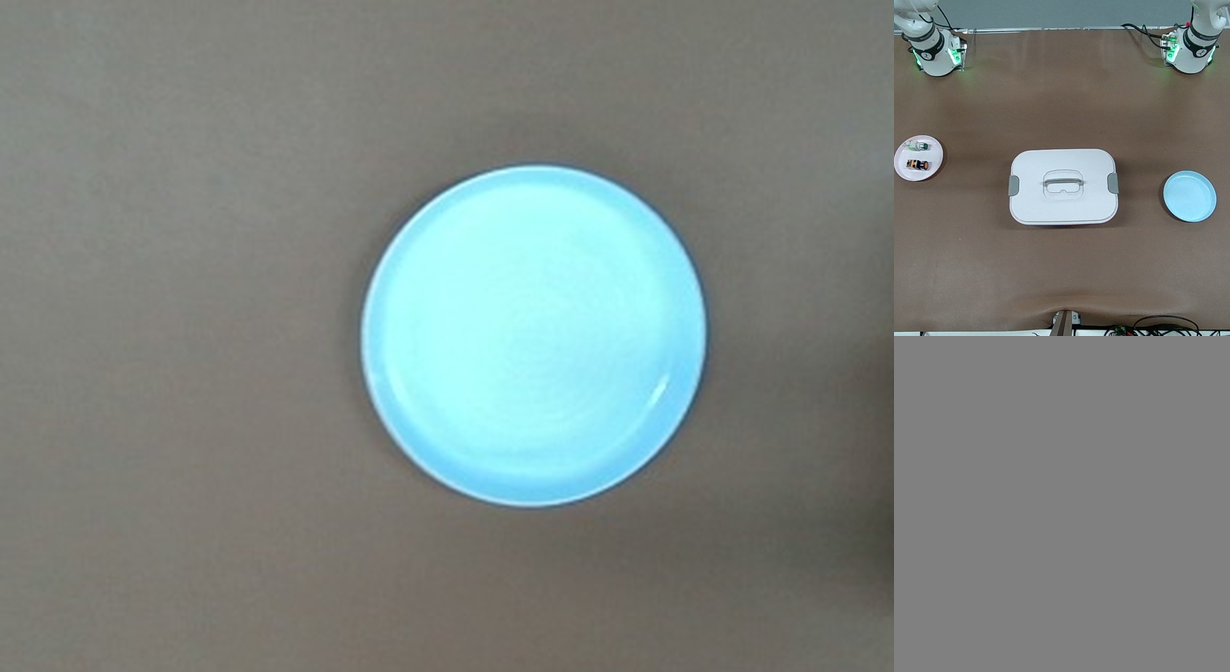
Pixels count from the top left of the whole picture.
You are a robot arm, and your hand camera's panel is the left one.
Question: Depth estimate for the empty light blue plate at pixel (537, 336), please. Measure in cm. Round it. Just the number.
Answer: 58

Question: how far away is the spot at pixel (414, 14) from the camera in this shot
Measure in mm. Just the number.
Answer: 569

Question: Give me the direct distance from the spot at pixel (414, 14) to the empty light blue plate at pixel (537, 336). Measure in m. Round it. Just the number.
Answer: 0.19

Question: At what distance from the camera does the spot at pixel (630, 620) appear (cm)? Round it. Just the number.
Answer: 60

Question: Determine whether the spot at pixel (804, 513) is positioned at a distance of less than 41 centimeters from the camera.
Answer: No.

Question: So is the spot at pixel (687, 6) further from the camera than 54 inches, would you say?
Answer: No.

